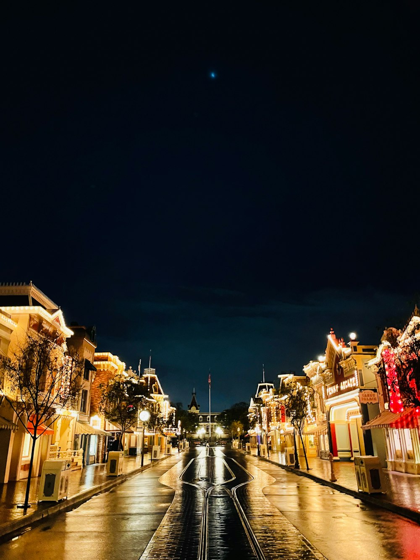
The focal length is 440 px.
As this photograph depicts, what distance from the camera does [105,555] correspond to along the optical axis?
29.1 ft

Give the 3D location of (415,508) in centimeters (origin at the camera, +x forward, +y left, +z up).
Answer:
(1318, -610, -679)

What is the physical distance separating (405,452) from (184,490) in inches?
555

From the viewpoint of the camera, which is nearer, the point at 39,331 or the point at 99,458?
the point at 39,331

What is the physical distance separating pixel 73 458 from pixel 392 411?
2316cm

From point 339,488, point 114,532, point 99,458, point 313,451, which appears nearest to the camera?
point 114,532

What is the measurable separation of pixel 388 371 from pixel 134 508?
15.0 m

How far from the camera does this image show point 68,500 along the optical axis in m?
16.3

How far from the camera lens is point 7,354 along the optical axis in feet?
84.1

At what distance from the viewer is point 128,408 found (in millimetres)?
36500

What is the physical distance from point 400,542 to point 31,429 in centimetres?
2136

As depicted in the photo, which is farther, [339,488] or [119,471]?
[119,471]

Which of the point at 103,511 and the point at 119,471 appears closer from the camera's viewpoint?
the point at 103,511

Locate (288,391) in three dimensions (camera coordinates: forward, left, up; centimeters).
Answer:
(3869, -687, -974)

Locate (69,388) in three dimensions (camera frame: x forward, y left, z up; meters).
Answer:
(22.66, 7.15, -5.53)

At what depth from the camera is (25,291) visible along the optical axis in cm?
2950

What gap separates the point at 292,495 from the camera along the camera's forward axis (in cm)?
1798

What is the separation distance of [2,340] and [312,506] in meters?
18.9

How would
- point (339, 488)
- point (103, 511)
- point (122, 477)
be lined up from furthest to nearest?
point (122, 477) → point (339, 488) → point (103, 511)

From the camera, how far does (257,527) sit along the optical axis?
1146cm

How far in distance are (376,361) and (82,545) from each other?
82.2 ft

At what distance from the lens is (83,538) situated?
10.5 m

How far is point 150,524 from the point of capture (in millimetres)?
12086
